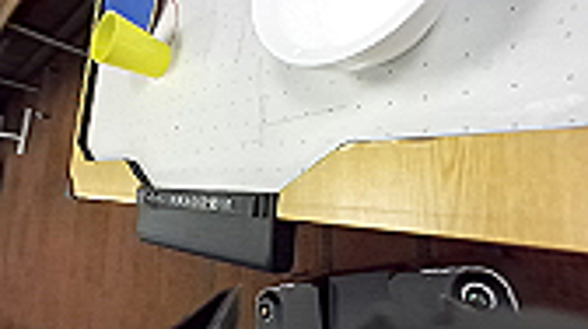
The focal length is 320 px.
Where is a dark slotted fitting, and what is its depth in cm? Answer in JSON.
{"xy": [211, 222], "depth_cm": 31.8}
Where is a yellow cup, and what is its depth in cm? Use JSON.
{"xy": [131, 47], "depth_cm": 40.4}
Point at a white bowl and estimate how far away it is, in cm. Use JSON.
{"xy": [344, 29], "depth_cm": 25.3}
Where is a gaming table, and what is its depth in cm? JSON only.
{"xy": [369, 124], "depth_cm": 22.6}
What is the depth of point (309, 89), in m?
0.266
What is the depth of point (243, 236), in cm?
28.3
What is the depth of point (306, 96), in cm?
26.7
